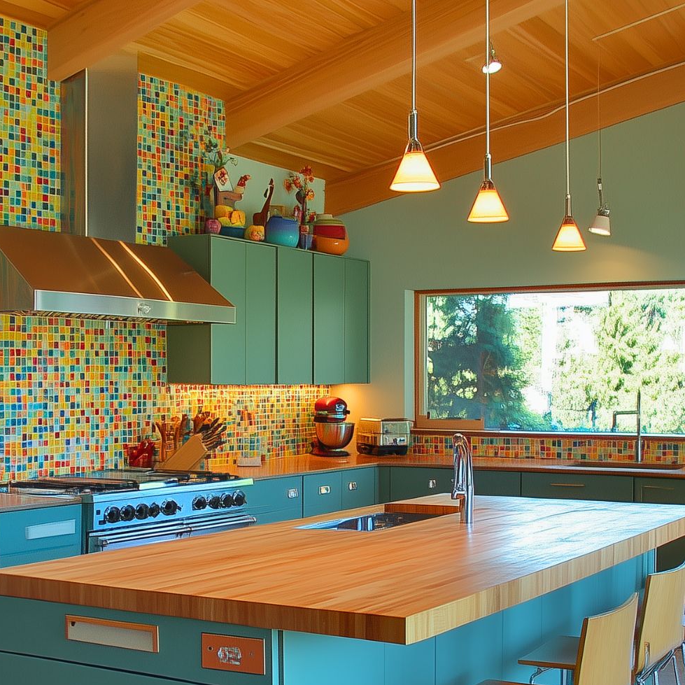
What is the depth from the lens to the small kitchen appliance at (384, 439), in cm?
750.8
